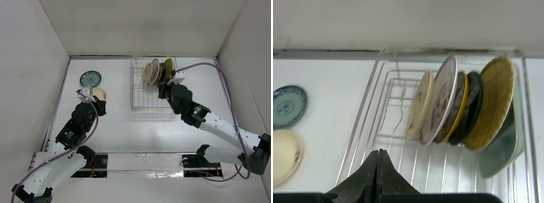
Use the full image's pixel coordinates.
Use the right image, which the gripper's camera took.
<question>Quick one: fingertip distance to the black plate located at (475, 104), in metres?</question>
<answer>About 0.265 m.</answer>
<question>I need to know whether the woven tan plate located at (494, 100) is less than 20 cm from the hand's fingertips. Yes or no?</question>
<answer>No.</answer>
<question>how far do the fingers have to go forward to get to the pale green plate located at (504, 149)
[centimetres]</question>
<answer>About 10.0 cm.</answer>
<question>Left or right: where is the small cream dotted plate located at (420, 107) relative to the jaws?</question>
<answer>Right.</answer>
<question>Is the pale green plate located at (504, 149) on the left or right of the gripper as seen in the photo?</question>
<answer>Right.</answer>
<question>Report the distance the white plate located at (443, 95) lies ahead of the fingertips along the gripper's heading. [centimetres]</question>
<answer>About 20.2 cm.</answer>
